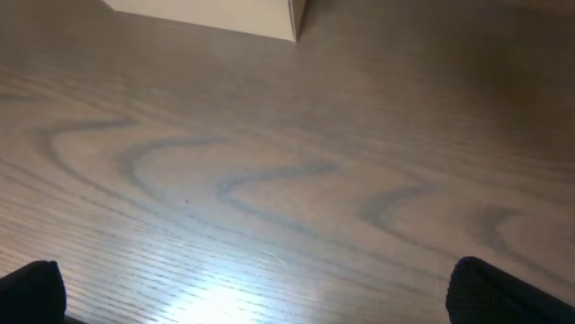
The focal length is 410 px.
Looking at the point at column 283, row 5 and the point at column 505, row 159, the camera sits closer to the point at column 283, row 5.
The point at column 311, row 221 appears at a camera distance of 0.38 meters.
Looking through the camera, the point at column 196, row 312 is about 0.38 meters away.
The point at column 234, row 271 is at a depth of 0.38 meters.
In this image, the depth of the point at column 115, row 5 is roughly 0.38 meters.
